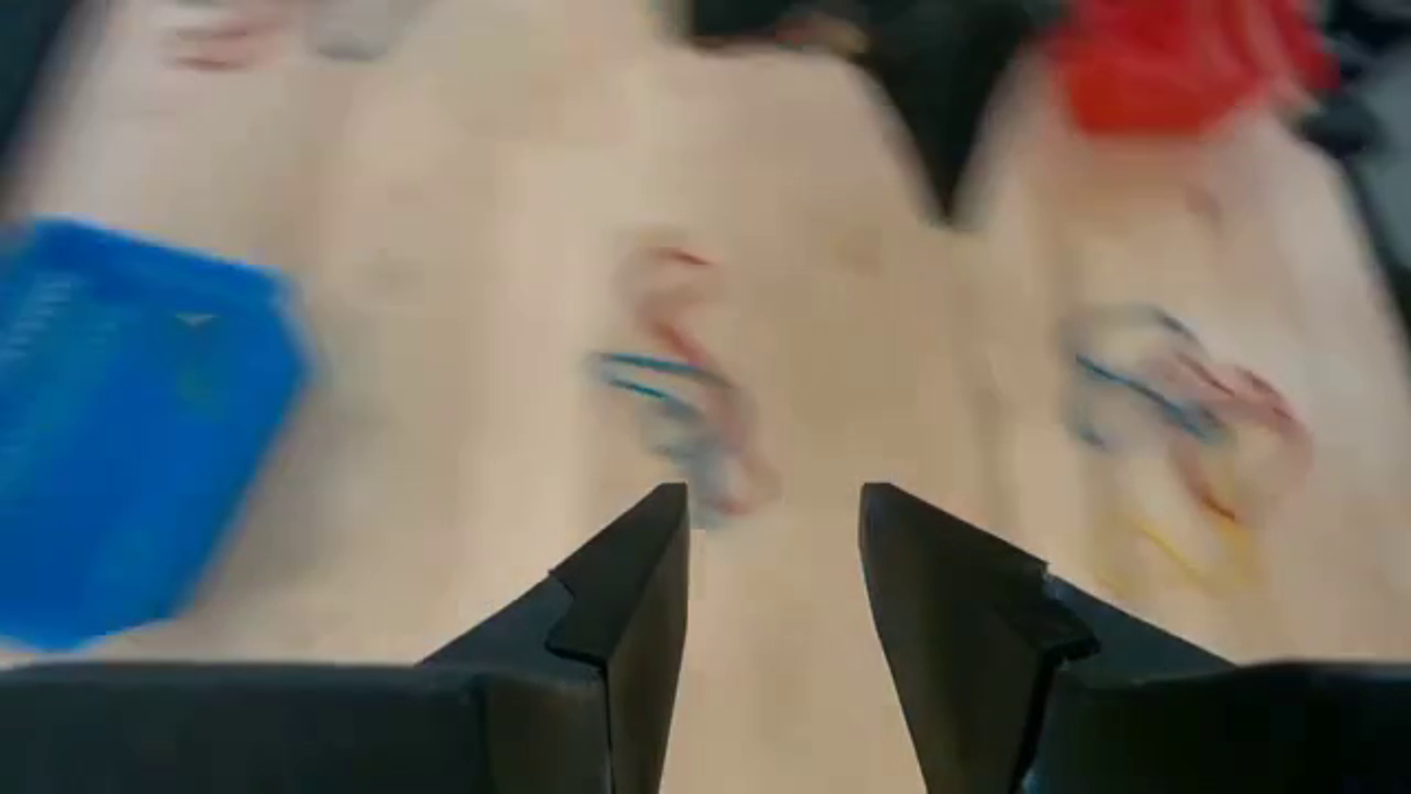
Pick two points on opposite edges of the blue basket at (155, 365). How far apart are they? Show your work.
Actual size: about 15.0 cm
Opposite edges: (154, 245), (154, 618)
Apparent size = 618 - 245 = 373 px
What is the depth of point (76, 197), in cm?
36.1
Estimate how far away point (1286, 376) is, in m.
0.36
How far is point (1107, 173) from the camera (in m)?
0.40
